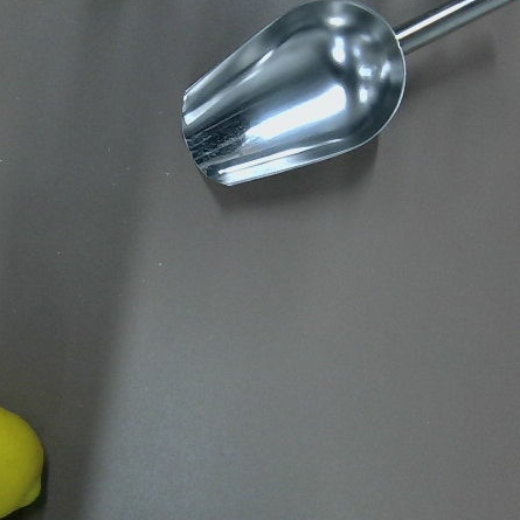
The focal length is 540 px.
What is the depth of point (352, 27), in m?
0.341
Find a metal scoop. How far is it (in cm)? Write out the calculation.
Position in the image: (300, 88)
Edge pixels: (322, 0), (396, 111)
Size in the image = √((396 − 322)² + (111 − 0)²) = 133 px
Real size ≈ 8.5 cm
Distance from the camera = focal length × real size ÷ size in the image = 540 × 8.5 ÷ 133 = 34.5 cm
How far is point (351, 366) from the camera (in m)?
0.378
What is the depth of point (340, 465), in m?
0.378
